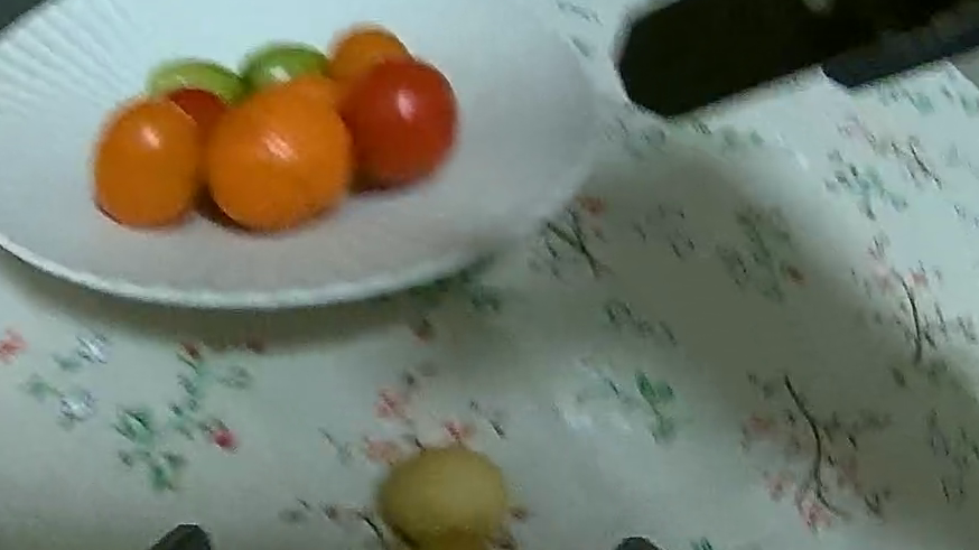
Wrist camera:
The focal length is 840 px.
Width-wise, the red tomato near (400, 110) comes in at 33 millimetres.
The red tomato near (400, 110) appears at a camera distance of 240 millimetres.
